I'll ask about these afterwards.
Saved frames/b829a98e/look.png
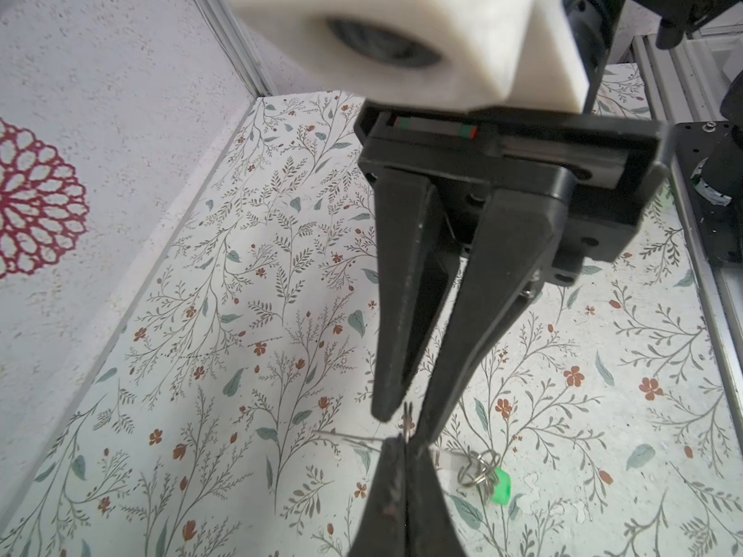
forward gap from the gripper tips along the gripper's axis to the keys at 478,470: 116 mm
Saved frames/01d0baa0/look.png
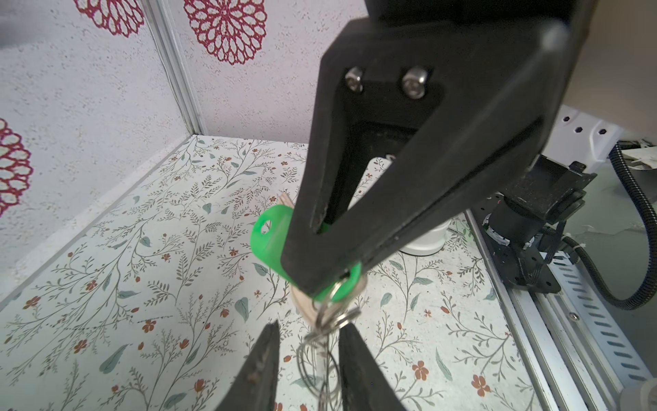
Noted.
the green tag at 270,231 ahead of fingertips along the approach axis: 14 mm
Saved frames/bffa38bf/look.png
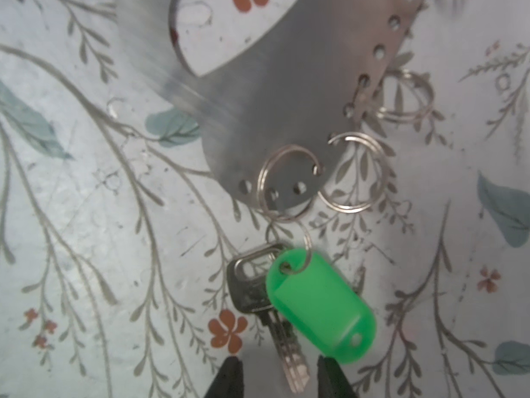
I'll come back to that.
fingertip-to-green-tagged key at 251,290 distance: 27 mm
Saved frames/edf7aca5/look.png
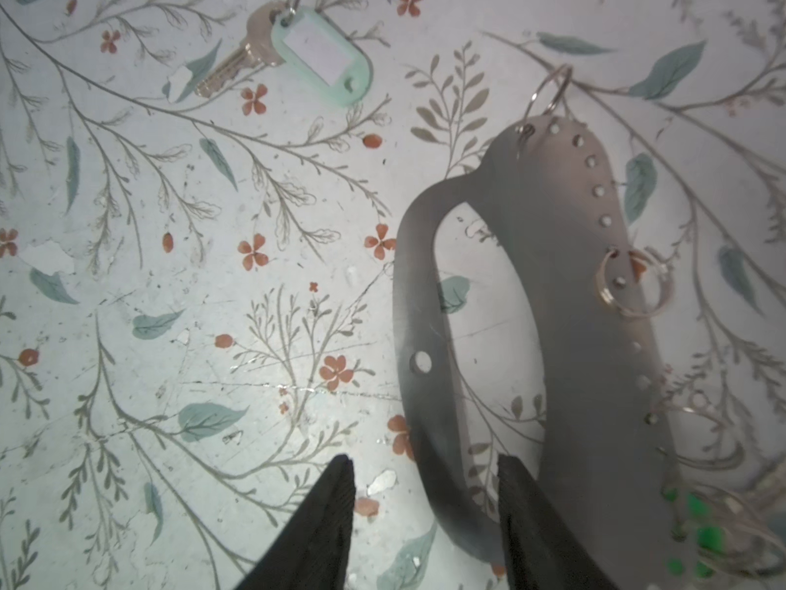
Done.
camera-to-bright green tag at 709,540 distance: 103 mm
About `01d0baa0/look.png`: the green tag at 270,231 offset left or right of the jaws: Left by 14 mm
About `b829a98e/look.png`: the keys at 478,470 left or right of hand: Right
